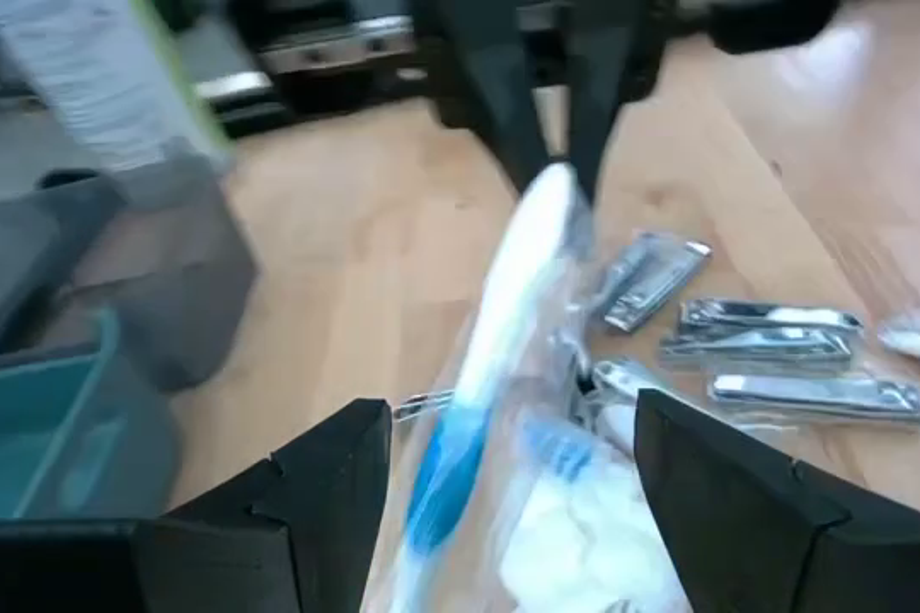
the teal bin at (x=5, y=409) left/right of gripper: left
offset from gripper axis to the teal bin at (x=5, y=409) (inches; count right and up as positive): [-10.6, -4.0]
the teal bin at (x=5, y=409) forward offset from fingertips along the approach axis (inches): 6.9
